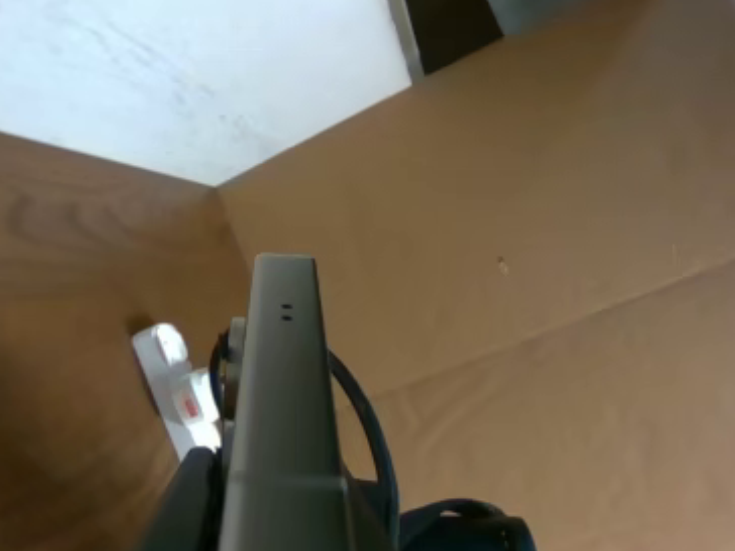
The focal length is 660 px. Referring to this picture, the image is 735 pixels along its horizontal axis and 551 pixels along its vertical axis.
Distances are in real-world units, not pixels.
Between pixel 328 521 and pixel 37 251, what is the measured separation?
54.0cm

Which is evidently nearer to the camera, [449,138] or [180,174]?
[180,174]

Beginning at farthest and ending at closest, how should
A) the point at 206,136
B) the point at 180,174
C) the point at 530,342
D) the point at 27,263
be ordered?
the point at 530,342
the point at 180,174
the point at 206,136
the point at 27,263

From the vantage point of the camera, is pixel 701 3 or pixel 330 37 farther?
pixel 701 3

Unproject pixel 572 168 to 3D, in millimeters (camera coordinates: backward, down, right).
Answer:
(-953, -149, 277)

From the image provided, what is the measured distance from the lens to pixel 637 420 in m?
0.949

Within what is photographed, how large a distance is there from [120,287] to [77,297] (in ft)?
0.278

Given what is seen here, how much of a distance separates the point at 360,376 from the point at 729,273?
51.1 cm

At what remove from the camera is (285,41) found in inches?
25.55

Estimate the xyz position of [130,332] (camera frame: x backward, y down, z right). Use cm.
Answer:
(-62.8, 5.7, -23.7)

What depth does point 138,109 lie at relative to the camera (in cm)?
63.7

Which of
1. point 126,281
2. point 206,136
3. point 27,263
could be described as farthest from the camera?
point 206,136

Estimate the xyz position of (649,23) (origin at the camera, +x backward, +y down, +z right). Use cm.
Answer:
(-93.0, -34.0, 37.2)

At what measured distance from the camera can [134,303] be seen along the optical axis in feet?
2.164

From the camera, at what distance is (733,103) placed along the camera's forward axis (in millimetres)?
912

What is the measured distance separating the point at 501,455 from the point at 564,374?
145 mm

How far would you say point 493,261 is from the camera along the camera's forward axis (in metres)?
0.979

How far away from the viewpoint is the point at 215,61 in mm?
618

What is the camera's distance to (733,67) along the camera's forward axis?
91.1 centimetres

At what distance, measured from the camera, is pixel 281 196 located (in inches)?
41.12

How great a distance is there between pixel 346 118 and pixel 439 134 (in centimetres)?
14.5

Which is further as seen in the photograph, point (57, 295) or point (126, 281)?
point (126, 281)

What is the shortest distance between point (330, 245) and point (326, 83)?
11.10 inches
